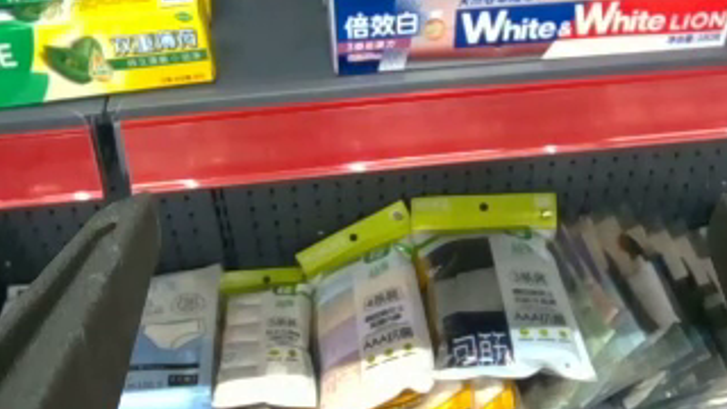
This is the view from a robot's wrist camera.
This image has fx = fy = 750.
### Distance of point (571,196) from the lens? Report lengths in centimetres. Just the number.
83.9

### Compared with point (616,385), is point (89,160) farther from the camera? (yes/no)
no

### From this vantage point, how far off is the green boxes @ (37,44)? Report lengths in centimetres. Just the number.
39.3

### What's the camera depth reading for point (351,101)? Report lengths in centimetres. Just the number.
40.6

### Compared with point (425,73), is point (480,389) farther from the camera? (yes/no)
yes

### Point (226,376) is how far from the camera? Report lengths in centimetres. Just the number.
70.9

